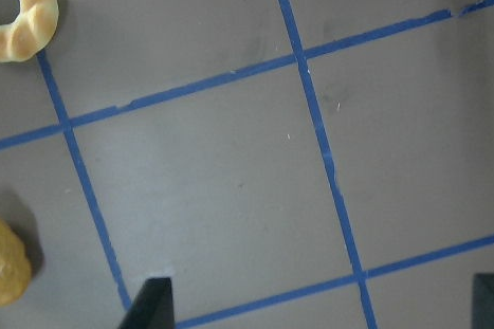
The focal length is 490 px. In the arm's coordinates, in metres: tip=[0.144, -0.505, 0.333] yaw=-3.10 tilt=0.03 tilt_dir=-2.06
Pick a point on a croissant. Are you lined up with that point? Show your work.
Croissant: at (17, 40)
Where the gripper would land: (293, 141)
Error right in the picture ≈ -0.253 m
Error up in the picture ≈ 0.104 m
Picture right, in the arm's axes = (cos(yaw), sin(yaw)) = (cos(-3.10), sin(-3.10)) = (-0.999, -0.042)
Picture up, in the arm's axes = (-sin(yaw), cos(yaw)) = (0.042, -0.999)
Move = error right · picture right + error up · picture up = -0.253 · (-0.999, -0.042) + 0.104 · (0.042, -0.999) = (0.257, -0.093) m
Target = tip + move = (0.144, -0.505) + (0.257, -0.093) = (0.401, -0.598) m
Distance to move = √(0.257² + (-0.093)²) = 0.273 m
Lined up (within 0.02 m)? 0.273 ≥ 0.02, so no
